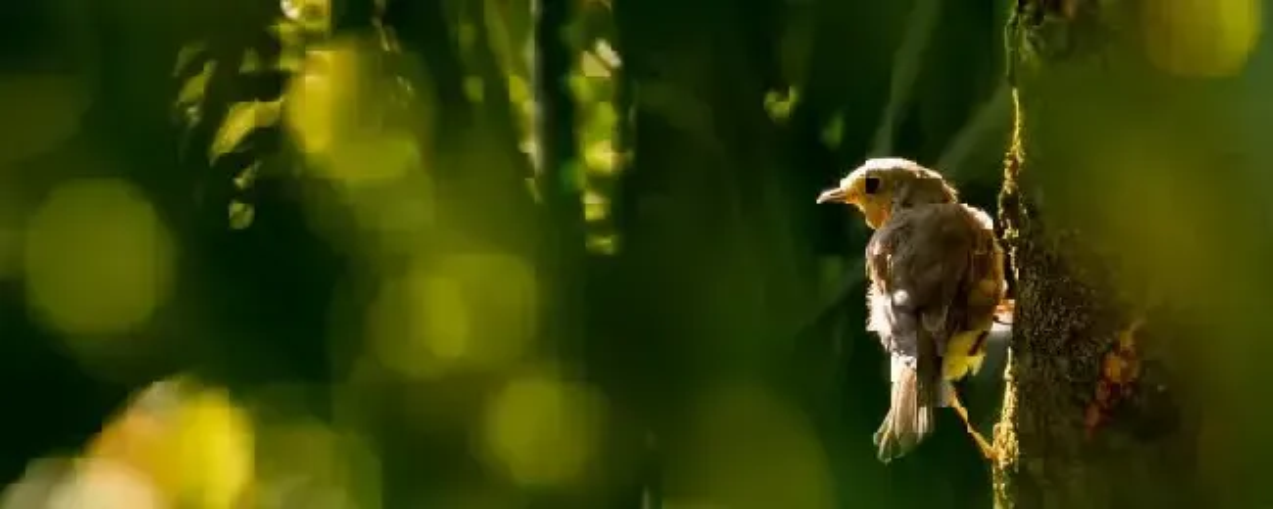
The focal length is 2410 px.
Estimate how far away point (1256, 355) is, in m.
0.944
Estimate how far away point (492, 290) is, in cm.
103.6
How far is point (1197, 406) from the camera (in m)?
0.956
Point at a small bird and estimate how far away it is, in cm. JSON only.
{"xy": [923, 292], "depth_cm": 107.6}
